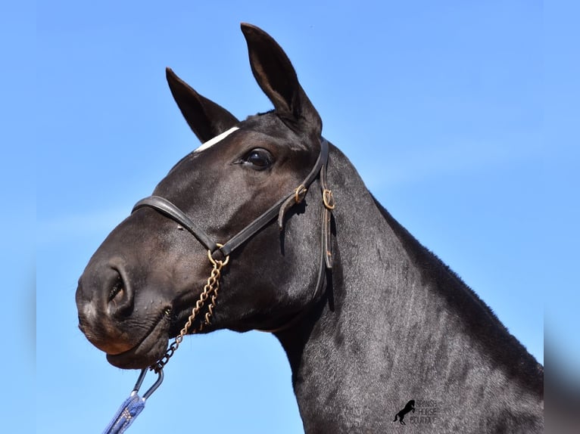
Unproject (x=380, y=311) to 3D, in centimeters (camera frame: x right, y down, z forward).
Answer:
(69, 72, 535)

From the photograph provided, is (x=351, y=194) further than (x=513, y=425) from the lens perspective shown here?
Yes

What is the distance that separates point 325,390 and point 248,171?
174 centimetres

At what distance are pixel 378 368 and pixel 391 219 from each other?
1.33 metres

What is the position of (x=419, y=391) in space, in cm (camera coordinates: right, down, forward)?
(92, 125, 504)

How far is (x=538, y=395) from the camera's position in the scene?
497 centimetres

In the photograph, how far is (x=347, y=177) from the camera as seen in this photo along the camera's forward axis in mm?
5801

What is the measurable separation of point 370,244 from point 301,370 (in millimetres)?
1111

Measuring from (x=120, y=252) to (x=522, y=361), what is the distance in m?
3.00

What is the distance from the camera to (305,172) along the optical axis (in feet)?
18.3

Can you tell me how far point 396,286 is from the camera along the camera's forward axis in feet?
17.8

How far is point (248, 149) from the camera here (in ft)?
17.6

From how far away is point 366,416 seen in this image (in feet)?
16.4

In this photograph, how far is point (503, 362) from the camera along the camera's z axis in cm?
511

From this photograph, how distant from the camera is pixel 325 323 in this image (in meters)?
5.41

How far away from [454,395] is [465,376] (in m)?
0.17

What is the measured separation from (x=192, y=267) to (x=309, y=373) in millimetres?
1246

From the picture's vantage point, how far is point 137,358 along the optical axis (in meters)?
4.76

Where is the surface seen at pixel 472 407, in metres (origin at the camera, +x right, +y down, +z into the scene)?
(1.27, 1.33, 4.93)
